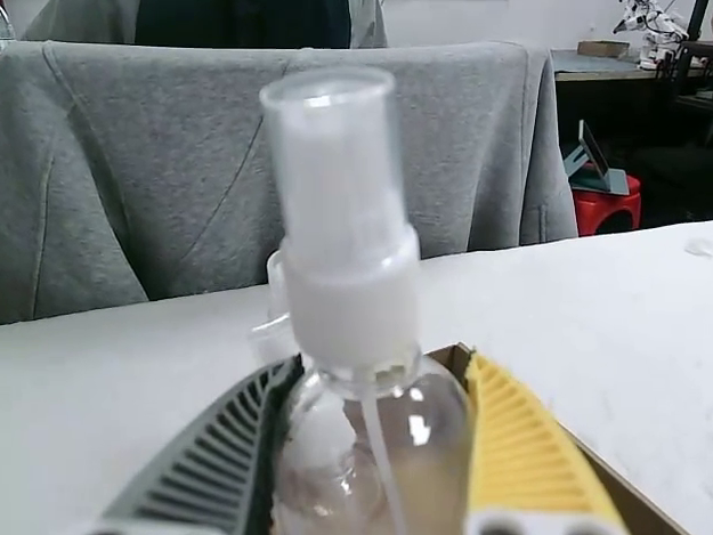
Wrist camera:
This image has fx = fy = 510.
Compared with the surface at column 479, row 71, is the surface at column 329, row 485 closer to the camera? Reply YES or NO. YES
Compared with the surface at column 561, row 516, is the surface at column 479, row 196 closer to the camera? Reply YES or NO. NO
Compared with the surface at column 440, row 297, is the surface at column 451, row 21 closer to the camera? Reply YES or NO. NO
What's the depth to the surface at column 463, row 421? The camera's distance to the surface at column 463, row 421 comes out to 10.4 centimetres.
Distance, the surface at column 451, row 21 to the surface at column 561, row 516? The distance of the surface at column 451, row 21 from the surface at column 561, row 516 is about 210.1 centimetres.
